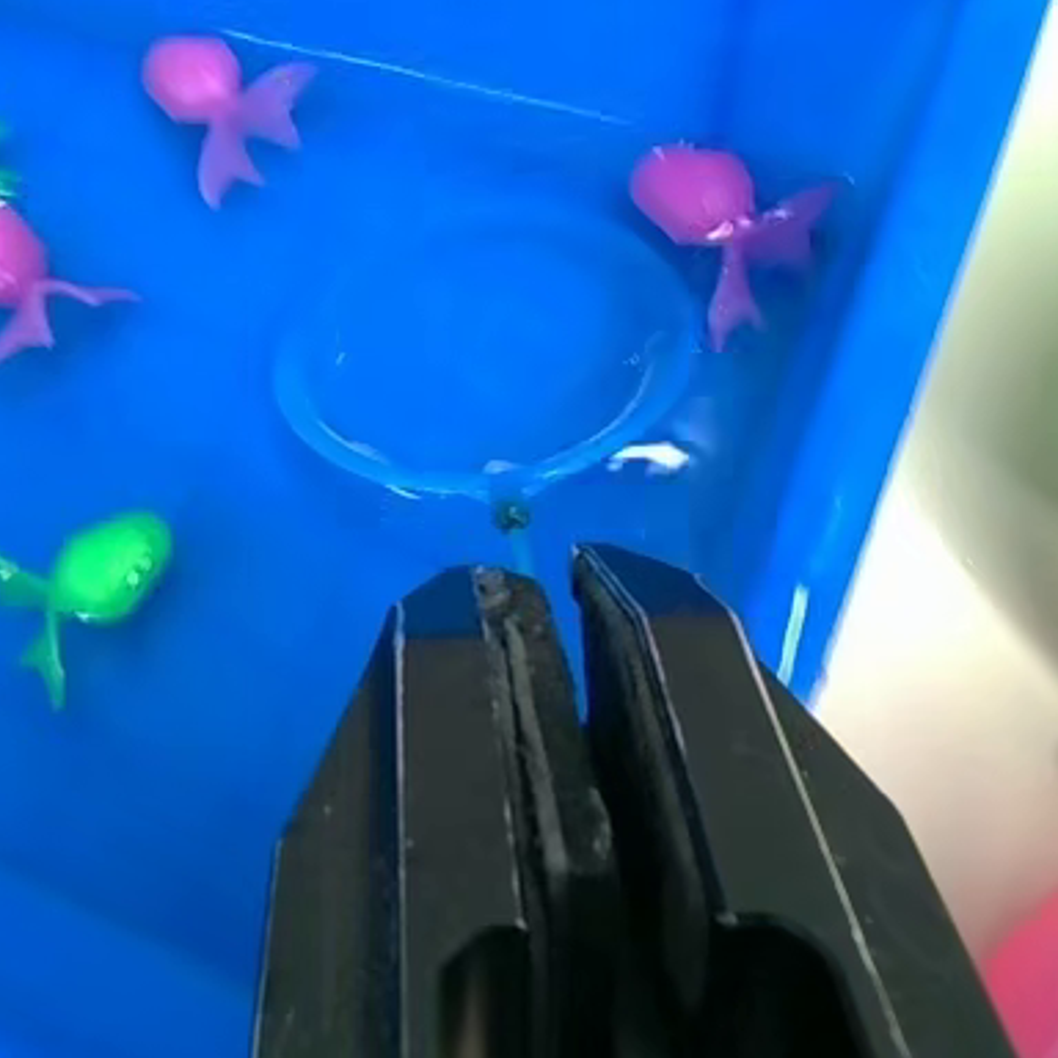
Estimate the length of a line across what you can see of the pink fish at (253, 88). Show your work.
Actual size ≈ 2.6 cm
Edge pixels: (189, 123), (301, 63)
Size in pixels = sqrt((301 - 189)^2 + (123 - 63)^2) = 127 px
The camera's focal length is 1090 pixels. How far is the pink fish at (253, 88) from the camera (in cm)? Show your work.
Depth = focal length * actual size / size in pixels = 1090 * 2.6 / 127 = 22.3 cm
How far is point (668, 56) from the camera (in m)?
0.191
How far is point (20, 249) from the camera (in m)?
0.208
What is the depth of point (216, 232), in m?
0.212
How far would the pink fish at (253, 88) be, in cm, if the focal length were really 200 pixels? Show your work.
Depth = focal length * actual size / size in pixels = 200 * 2.6 / 127 = 4.1 cm
